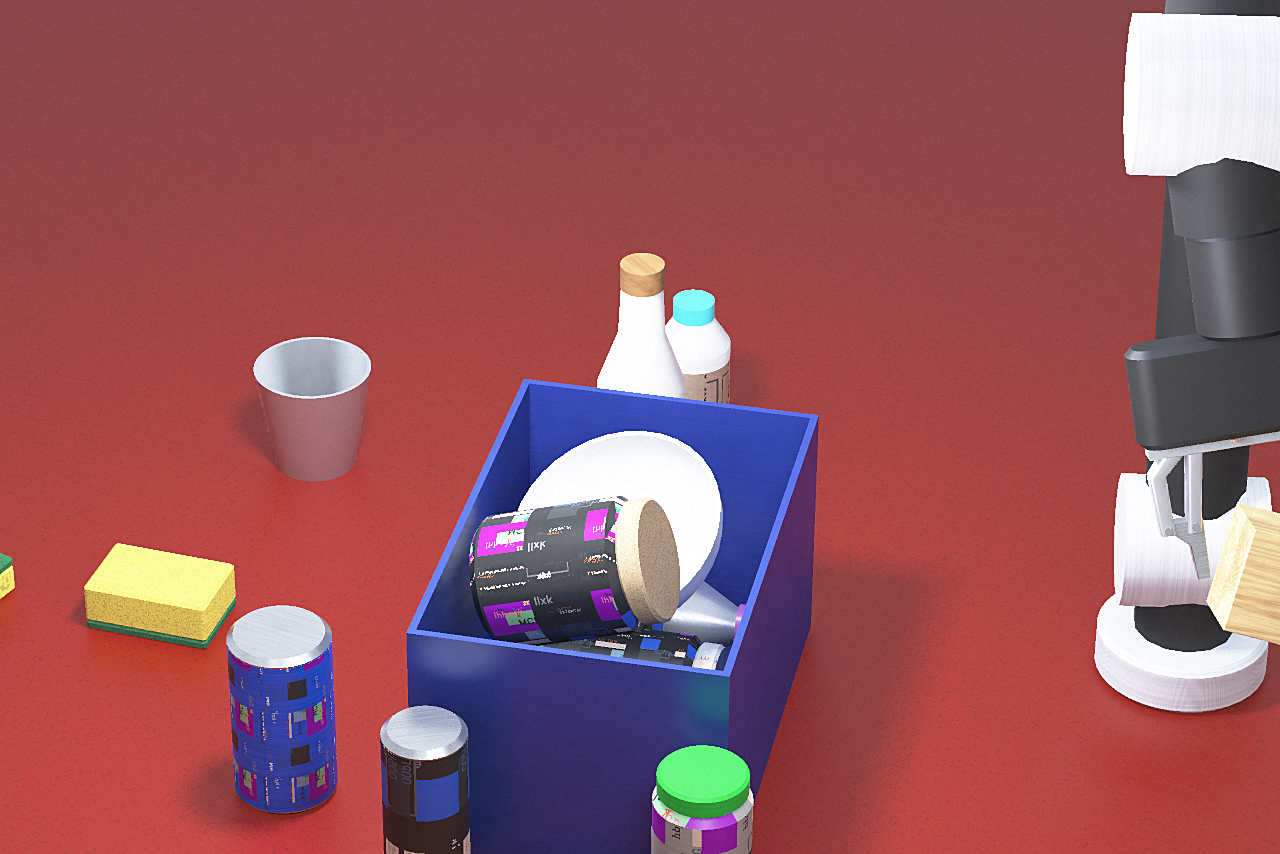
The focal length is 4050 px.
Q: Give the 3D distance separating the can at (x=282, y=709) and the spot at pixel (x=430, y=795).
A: 0.15 m
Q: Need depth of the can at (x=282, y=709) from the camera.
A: 2.53 m
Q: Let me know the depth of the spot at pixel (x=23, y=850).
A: 2.54 m
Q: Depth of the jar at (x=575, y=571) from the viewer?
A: 2.48 m
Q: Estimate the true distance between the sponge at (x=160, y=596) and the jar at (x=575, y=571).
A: 0.37 m
